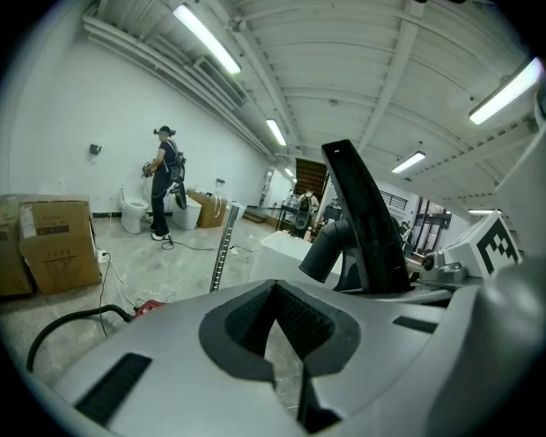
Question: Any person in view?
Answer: yes

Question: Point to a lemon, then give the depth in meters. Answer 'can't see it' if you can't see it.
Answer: can't see it

